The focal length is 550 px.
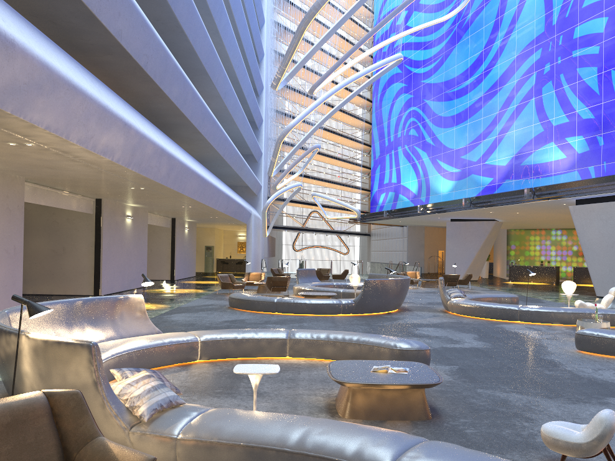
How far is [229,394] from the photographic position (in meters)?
6.34

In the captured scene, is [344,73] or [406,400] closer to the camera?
[406,400]

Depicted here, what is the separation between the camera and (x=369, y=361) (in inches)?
254

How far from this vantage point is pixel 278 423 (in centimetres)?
393

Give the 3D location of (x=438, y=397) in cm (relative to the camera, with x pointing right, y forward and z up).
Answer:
(152, 633, -194)

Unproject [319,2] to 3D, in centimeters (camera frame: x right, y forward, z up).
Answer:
(40, 1850, 751)

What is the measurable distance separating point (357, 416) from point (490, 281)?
108 feet

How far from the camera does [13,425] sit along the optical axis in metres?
3.16

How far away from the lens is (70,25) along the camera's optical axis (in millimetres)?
12751

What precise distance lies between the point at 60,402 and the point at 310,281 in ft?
64.6

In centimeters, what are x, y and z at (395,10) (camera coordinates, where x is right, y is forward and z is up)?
(389, 2468, 969)

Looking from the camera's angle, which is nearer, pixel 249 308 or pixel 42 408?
pixel 42 408

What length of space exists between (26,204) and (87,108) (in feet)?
39.3

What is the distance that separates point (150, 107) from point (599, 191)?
17.5m

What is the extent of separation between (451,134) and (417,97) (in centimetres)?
562

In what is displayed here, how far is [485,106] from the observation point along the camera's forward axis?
101ft

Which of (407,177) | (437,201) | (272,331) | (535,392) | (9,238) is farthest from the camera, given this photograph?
(407,177)

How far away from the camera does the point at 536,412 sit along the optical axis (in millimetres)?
5806

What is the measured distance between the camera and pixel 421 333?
1149 cm

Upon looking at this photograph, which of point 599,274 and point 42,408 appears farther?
point 599,274

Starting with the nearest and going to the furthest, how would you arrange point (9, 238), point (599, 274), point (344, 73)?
point (9, 238) < point (599, 274) < point (344, 73)

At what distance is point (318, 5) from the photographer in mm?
18547

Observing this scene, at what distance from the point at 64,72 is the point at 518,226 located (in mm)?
36066
